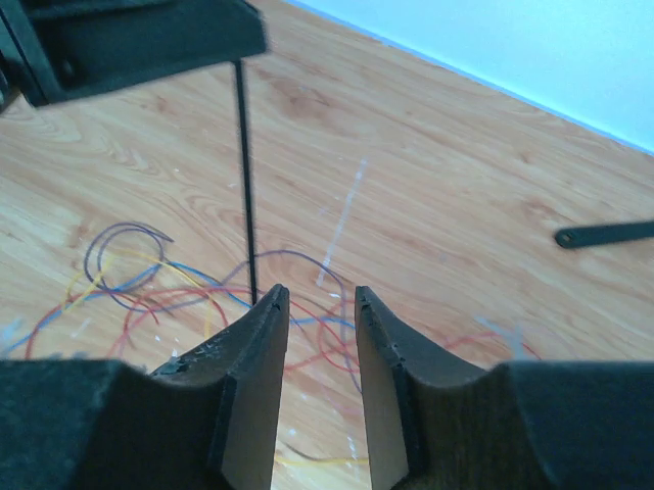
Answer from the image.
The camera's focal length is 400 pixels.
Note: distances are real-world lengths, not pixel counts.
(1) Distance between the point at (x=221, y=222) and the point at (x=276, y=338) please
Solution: 12.9 in
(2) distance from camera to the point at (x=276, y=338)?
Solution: 4.2 in
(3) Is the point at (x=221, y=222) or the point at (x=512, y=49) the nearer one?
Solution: The point at (x=221, y=222)
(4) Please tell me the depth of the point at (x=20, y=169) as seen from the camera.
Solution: 16.8 in
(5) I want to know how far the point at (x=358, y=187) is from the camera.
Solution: 17.5 in
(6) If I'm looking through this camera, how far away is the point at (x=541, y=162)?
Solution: 18.8 in
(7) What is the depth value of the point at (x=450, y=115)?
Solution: 19.5 in
